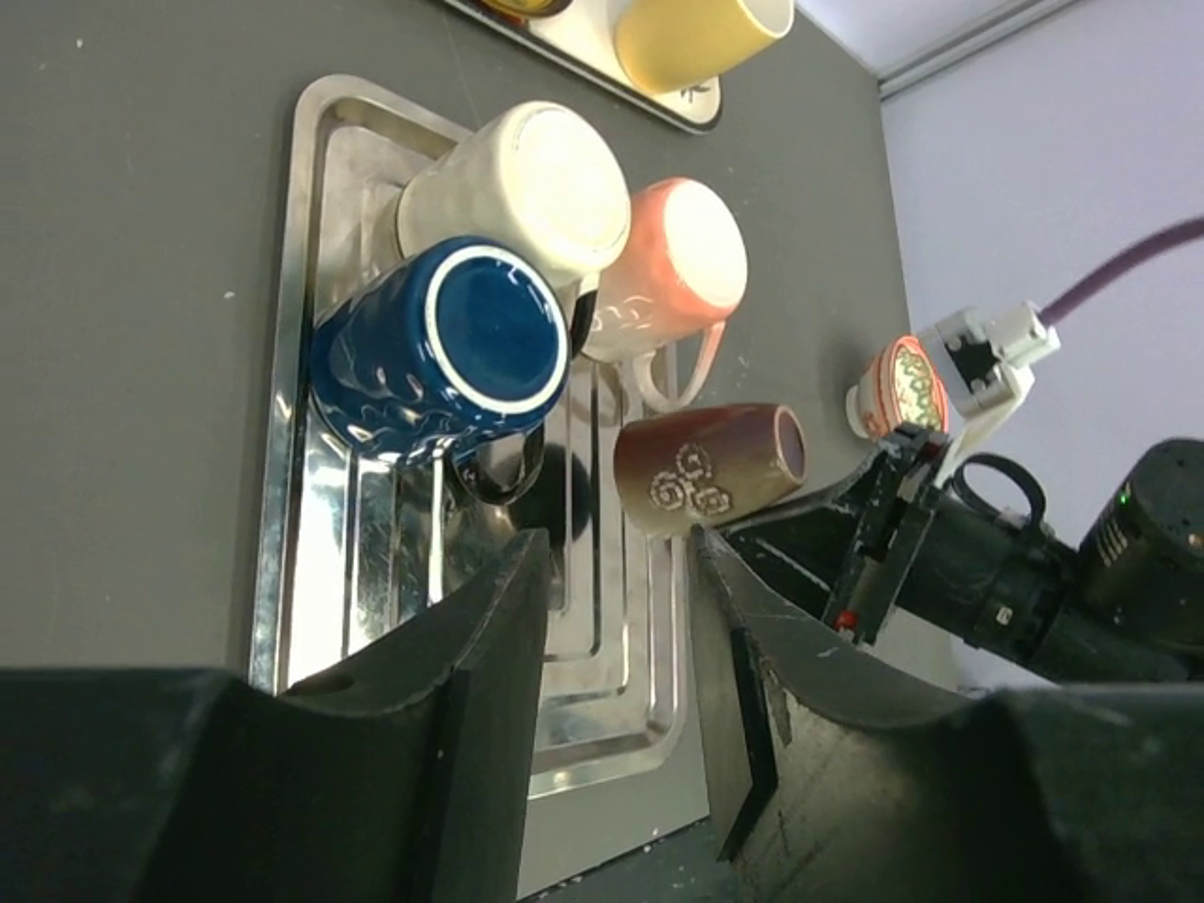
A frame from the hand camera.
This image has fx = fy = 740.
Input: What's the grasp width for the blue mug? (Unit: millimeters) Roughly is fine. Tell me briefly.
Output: I'd put it at 102 mm.
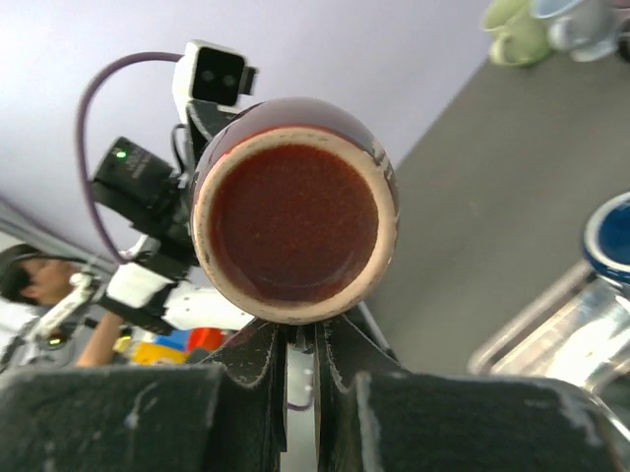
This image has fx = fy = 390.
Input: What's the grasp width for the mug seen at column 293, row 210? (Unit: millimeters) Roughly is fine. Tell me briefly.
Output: I'd put it at 43 mm.
